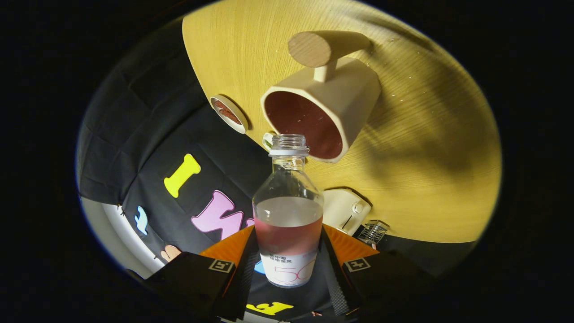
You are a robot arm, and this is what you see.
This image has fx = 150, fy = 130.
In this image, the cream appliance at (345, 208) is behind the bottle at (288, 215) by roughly 24.1 centimeters.
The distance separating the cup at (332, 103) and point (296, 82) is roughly 3.2 centimeters.
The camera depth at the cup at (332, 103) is 8.5 centimeters.
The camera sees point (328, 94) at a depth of 8.5 centimeters.
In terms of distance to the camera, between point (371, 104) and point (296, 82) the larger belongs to point (371, 104).
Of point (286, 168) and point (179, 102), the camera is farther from point (179, 102).
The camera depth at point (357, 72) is 9.9 centimeters.
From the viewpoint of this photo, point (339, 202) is 35.6 centimeters away.
